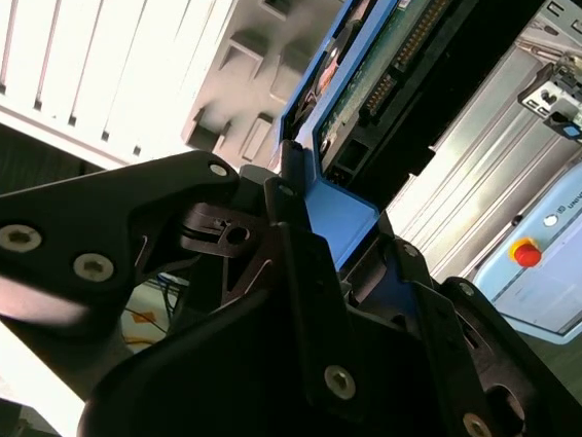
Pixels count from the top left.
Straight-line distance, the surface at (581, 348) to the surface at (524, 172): 185.2cm.
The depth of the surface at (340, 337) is 7.6cm.
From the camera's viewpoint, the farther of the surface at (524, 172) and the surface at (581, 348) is the surface at (581, 348).
